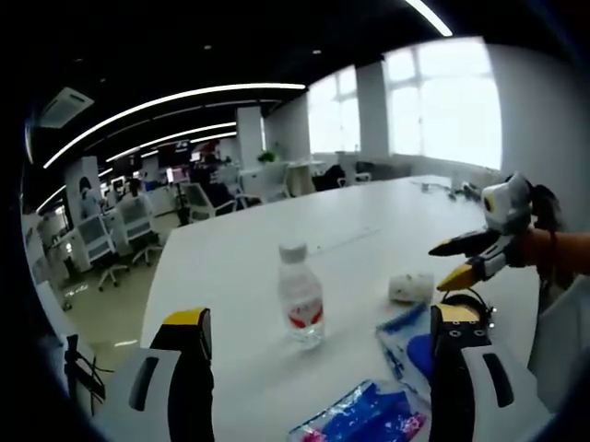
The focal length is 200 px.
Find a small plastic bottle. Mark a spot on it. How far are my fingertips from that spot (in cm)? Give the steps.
Where the fingertips would meet: at (310, 302), depth ≈ 12.4 cm
Small plastic bottle: at (300, 285), depth ≈ 21.3 cm
Forward = object depth - fingertip depth = 21.3 - 12.4 = 8.9 cm
Right of the fingertips ≈ -1.4 cm
Down from the fingertips ≈ 1.6 cm
Total distance = √(forward² + right² + down²) = √(8.9² + (-1.4)² + 1.6²) = 9.2 cm
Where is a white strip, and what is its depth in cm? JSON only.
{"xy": [226, 87], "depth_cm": 282.2}
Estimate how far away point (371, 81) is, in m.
2.412
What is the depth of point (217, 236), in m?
0.688
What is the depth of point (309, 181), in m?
3.157
